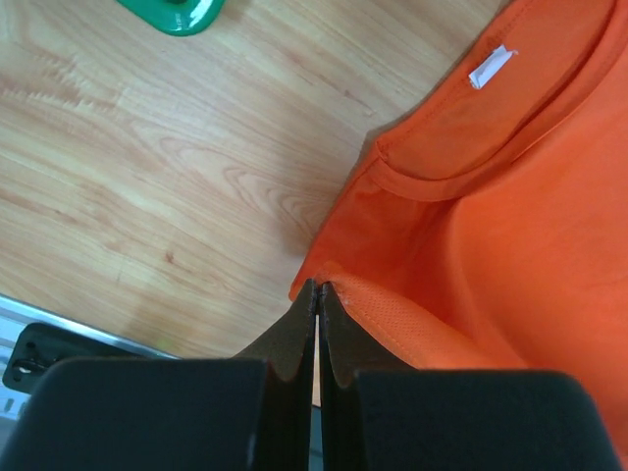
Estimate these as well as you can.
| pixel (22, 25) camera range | 203mm |
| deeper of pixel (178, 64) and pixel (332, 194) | Pixel (332, 194) |
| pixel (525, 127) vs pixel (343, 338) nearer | Pixel (343, 338) |
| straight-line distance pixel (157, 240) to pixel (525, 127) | 263mm |
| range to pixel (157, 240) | 270mm |
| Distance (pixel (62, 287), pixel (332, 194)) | 211mm |
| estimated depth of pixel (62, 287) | 280mm |
